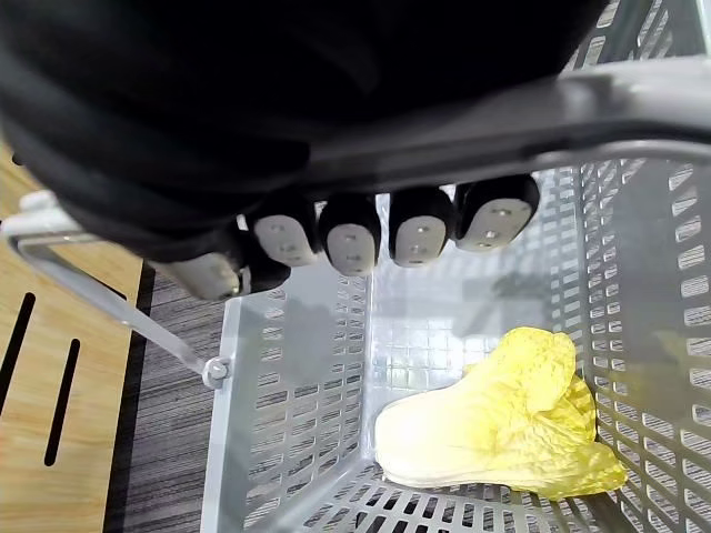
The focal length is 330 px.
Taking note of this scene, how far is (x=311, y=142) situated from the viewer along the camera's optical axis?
6.2cm

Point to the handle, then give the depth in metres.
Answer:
(633,106), 0.051 metres

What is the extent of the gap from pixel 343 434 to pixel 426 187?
28.0 centimetres

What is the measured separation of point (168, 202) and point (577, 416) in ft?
1.026

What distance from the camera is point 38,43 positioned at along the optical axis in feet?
0.133

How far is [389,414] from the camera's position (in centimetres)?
29.4

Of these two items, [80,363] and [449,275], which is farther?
[80,363]

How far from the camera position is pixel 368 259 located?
0.088 m

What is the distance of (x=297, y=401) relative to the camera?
0.794 feet

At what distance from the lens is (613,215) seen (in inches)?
9.13

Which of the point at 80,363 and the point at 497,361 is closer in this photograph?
the point at 497,361

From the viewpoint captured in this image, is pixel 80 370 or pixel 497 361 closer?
pixel 497 361

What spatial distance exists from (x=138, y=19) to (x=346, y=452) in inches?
12.77

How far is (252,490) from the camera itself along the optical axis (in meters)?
0.205

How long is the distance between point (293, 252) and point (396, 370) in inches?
11.29

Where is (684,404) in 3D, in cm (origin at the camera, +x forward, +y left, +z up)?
(15.1, -15.3, -5.8)

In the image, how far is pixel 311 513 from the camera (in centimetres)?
24.1

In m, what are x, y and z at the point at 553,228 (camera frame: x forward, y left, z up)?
(0.306, -0.186, 0.045)
